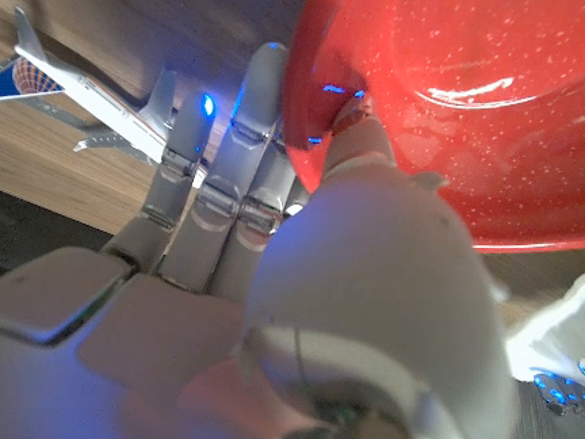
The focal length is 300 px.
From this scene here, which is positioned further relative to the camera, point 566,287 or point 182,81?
point 566,287

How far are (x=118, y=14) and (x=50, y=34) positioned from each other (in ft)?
0.16

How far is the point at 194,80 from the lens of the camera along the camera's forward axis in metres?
0.17

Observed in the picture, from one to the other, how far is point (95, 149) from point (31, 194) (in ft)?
0.67

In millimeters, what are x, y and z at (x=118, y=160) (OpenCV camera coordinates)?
(-155, -48, 247)

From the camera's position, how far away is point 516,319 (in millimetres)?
437

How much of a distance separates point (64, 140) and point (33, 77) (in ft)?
0.37

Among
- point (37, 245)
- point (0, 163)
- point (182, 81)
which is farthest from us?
point (37, 245)

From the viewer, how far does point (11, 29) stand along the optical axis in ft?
0.49

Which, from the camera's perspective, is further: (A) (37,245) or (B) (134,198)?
(A) (37,245)

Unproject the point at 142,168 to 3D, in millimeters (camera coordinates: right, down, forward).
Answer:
(-135, -42, 253)

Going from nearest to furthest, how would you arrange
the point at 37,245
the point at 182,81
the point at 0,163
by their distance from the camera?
the point at 182,81 → the point at 0,163 → the point at 37,245

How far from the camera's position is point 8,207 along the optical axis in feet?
1.18

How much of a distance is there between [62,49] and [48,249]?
33.4 cm

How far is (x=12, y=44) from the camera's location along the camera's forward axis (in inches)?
6.13

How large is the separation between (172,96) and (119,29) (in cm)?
3.8

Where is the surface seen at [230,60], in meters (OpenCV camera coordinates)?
(-0.033, -0.075, 0.153)

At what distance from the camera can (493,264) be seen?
0.31m

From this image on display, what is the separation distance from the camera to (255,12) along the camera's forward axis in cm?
13.2

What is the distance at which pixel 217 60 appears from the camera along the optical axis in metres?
0.15

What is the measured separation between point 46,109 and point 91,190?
124 mm

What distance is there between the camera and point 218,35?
0.14 metres
